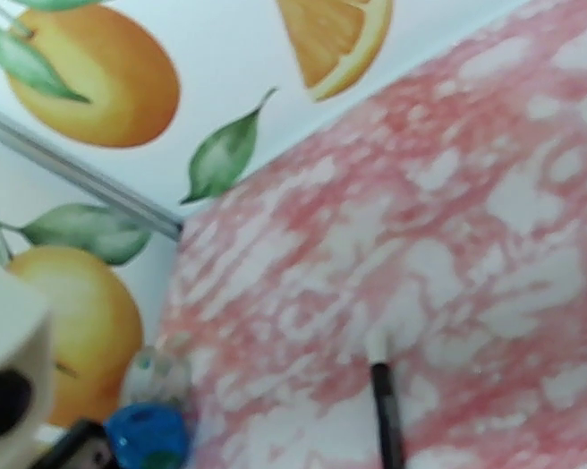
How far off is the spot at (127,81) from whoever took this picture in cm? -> 76.9 centimetres
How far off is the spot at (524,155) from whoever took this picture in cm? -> 45.9 centimetres
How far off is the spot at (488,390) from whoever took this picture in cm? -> 38.5 centimetres
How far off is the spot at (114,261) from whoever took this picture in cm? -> 94.1 centimetres
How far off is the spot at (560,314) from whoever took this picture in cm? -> 36.6 centimetres
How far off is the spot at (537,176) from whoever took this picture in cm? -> 43.8 centimetres
